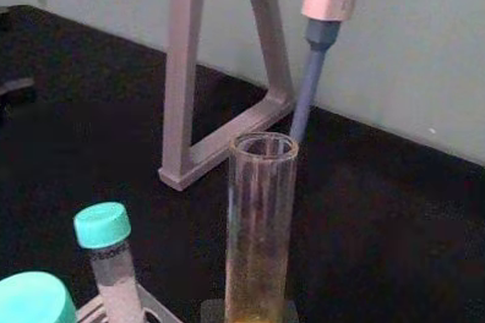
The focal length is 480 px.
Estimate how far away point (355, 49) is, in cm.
42.8
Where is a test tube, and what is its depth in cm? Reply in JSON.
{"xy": [262, 162], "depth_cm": 11.0}
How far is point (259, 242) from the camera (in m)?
0.12
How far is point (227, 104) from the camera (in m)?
0.50
